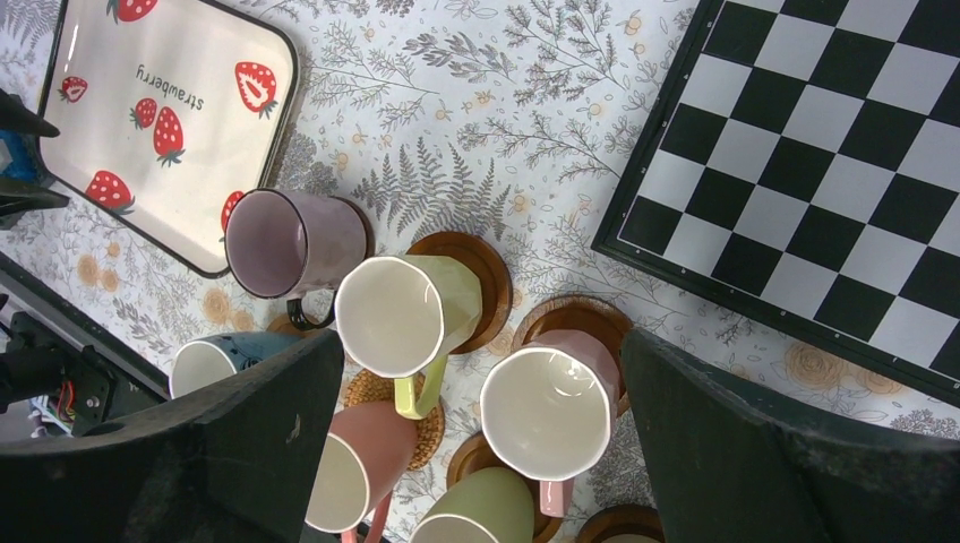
How far must the arm move sideways so the gripper is aligned with the woven coaster seen at [368, 389]? Roughly is fine. Spell it out.

Left: eleven centimetres

How far is the pink-handled cup seen at [551, 390] from the end effector fingertips? Roughly is fine. Spell it out.

Twenty-five centimetres

For the next grasp on the pink cup seen at [311, 251], shift left or shift right?

Left

Fingertips: closer than 20 centimetres to the green cup seen at [481, 514]? Reply YES or NO.

NO

